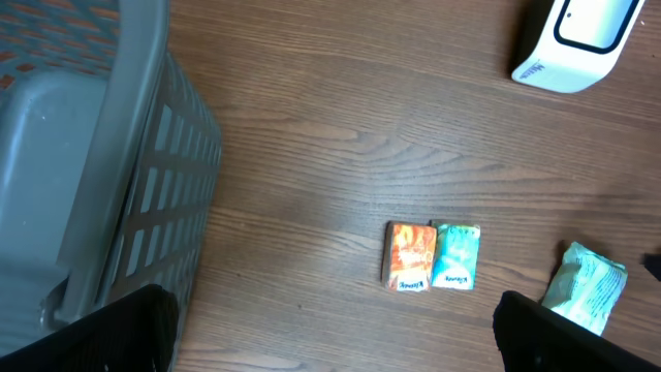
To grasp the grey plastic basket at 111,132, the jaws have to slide left.
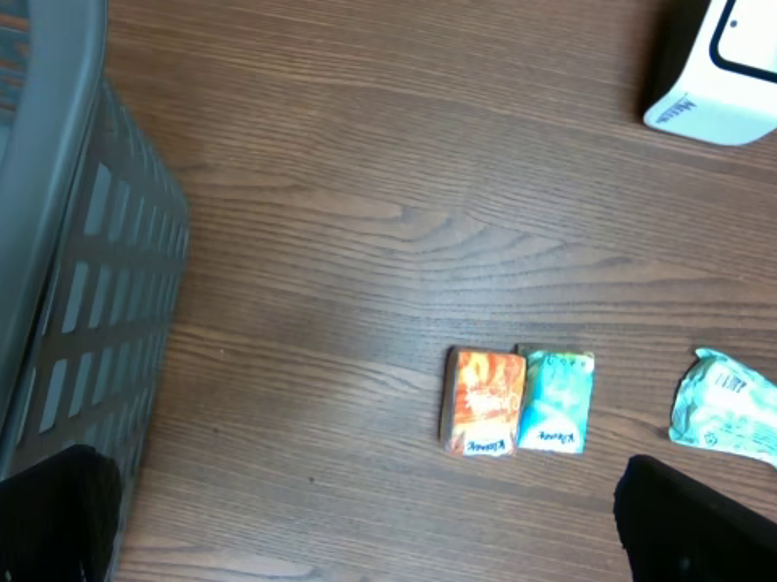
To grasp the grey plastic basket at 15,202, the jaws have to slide left.
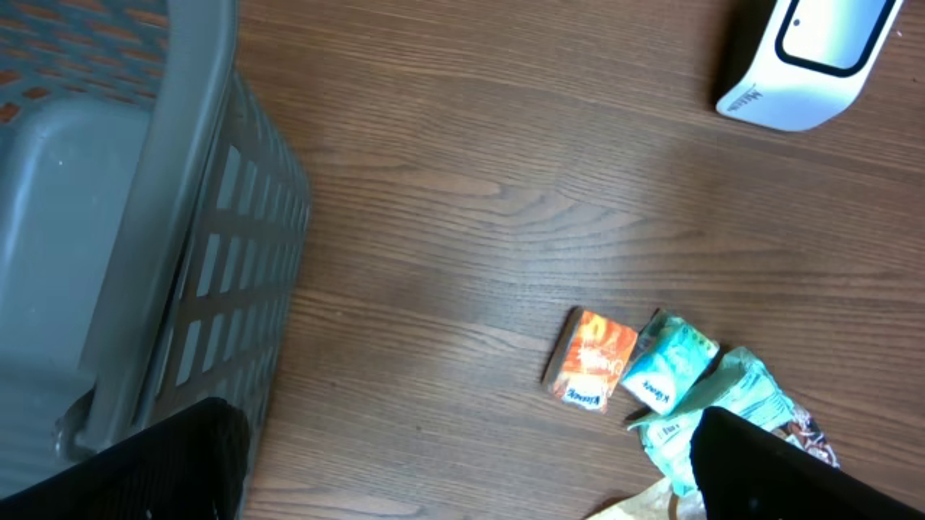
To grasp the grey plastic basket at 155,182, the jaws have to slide left.
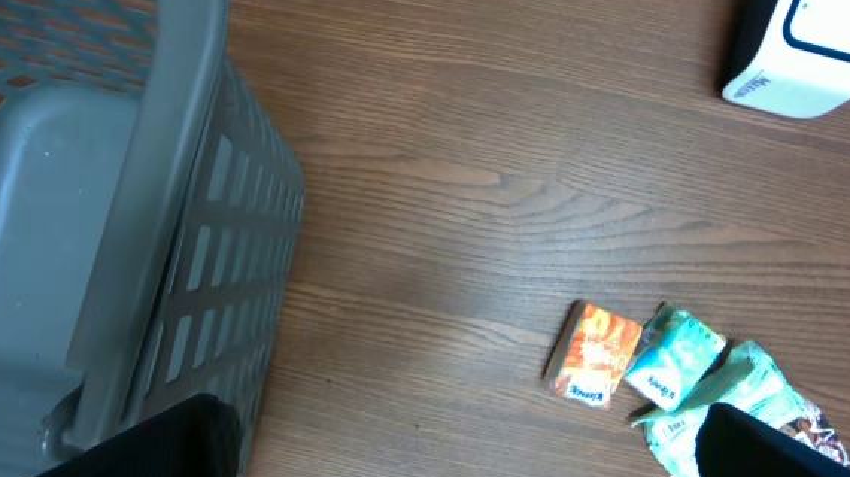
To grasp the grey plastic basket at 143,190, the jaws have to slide left.
